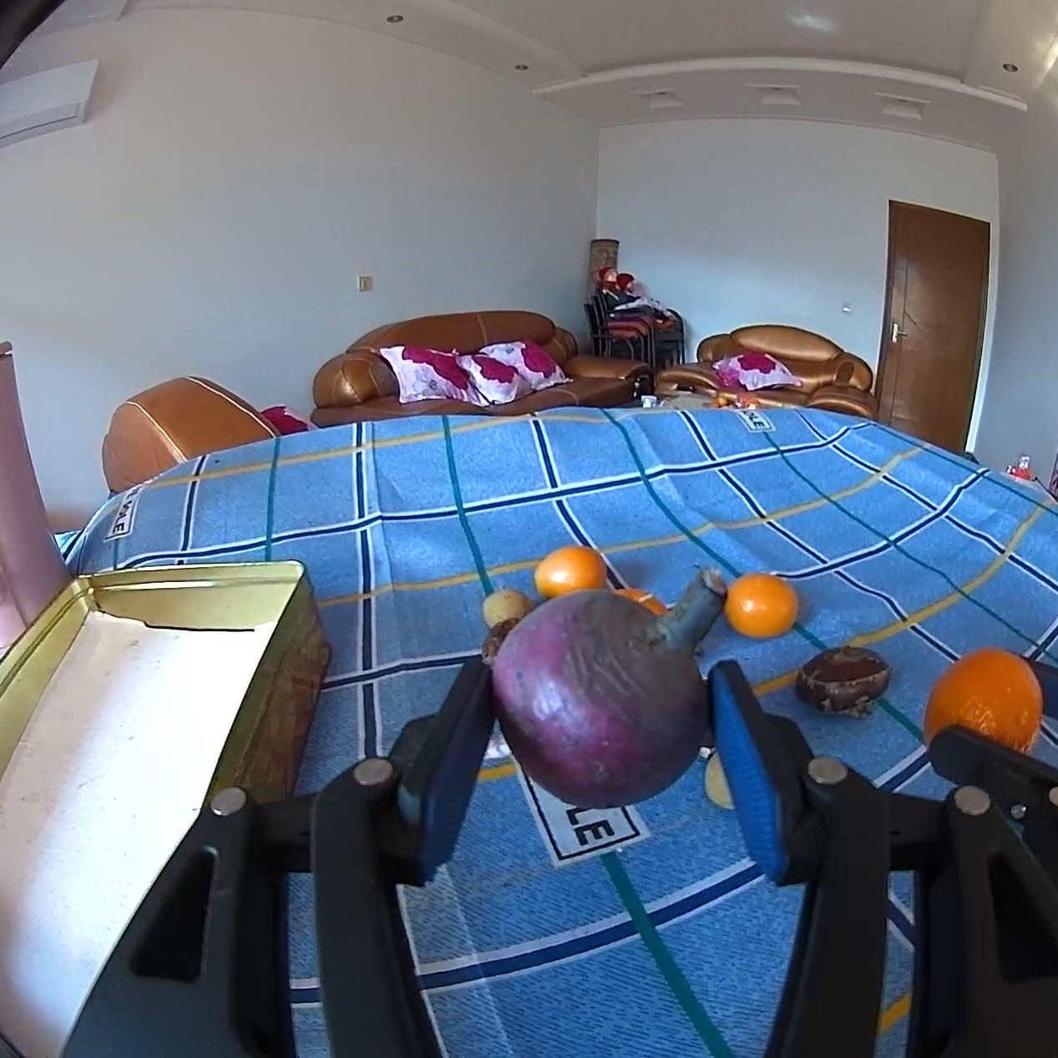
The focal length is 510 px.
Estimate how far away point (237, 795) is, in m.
0.06
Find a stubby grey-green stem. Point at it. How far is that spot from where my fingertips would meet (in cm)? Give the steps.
Where the fingertips would meet: at (598, 676), depth ~ 13.1 cm
Stubby grey-green stem: at (694, 611), depth ~ 10.4 cm
Forward = object depth - fingertip depth = 10.4 - 13.1 = -2.7 cm
Right of the fingertips ~ 2.0 cm
Down from the fingertips ~ -2.1 cm
Straight-line distance = sqrt(forward**2 + right**2 + down**2) = sqrt((-2.7)**2 + 2.0**2 + (-2.1)**2) = 4.0 cm
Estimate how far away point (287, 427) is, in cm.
162.7
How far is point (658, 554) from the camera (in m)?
0.36
